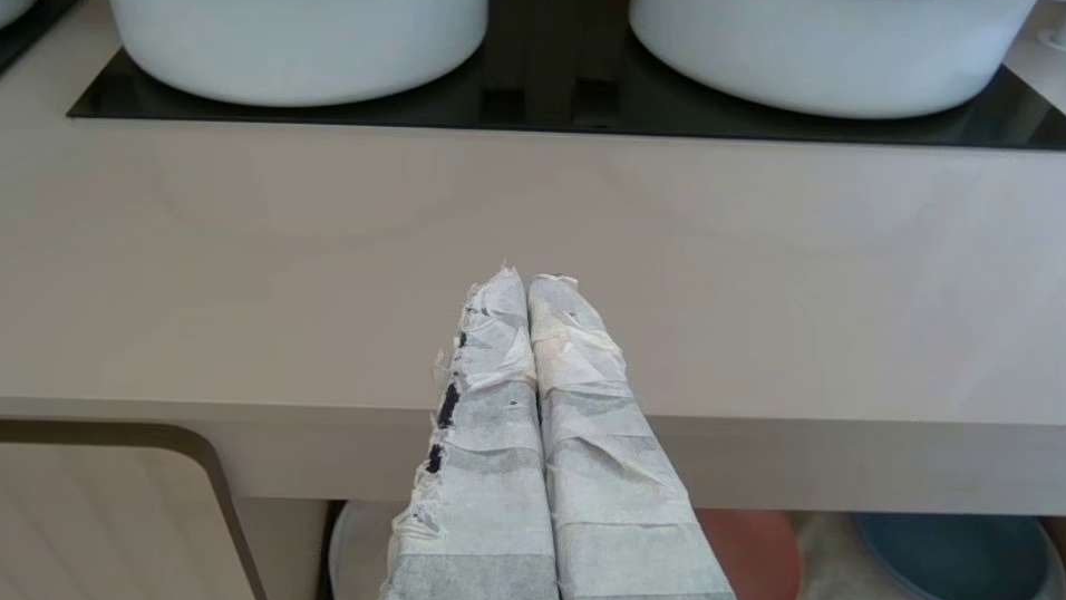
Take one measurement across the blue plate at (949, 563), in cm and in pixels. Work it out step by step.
Actual size ≈ 17.7 cm
Endpoints: (879, 562), (1048, 565)
Size in the image = √((1048 − 879)² + (565 − 562)²) = 169 px
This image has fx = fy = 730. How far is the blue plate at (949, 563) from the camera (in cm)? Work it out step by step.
Depth = focal length × actual size ÷ size in the image = 730 × 17.7 ÷ 169 = 76.5 cm
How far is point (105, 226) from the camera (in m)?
0.463
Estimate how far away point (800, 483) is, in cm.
40.5
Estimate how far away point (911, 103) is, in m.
0.570
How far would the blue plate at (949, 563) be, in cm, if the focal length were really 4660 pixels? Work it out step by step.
Depth = focal length × actual size ÷ size in the image = 4660 × 17.7 ÷ 169 = 488.1 cm
